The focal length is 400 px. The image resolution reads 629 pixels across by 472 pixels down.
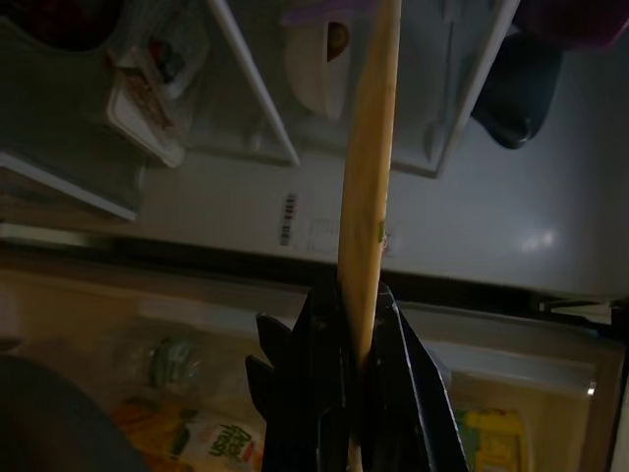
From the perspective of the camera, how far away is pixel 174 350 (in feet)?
1.56

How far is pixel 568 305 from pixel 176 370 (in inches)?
18.82

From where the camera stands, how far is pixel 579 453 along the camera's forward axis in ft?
1.50

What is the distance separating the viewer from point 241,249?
51.9 centimetres

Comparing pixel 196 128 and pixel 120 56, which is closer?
pixel 120 56

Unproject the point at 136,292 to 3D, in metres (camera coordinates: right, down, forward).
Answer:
(-0.242, 0.071, 0.522)

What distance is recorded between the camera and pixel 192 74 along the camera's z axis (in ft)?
1.57

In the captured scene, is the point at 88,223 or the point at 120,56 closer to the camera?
the point at 120,56

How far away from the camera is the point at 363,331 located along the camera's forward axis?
7.2cm

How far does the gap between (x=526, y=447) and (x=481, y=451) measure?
0.163ft

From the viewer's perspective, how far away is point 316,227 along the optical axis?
1.662 ft

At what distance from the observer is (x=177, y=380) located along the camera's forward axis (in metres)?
0.46

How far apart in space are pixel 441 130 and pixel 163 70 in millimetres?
343

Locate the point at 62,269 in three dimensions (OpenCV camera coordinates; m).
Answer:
(-0.360, 0.042, 0.548)

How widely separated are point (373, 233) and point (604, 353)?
0.52m

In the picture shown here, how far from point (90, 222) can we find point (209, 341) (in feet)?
0.82

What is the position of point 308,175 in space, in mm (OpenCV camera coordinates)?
(-12, -84, 518)

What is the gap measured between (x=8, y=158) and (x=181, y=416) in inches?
13.29

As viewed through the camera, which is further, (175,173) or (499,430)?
(175,173)

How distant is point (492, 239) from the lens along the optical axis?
18.87 inches

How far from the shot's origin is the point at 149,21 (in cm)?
40.2
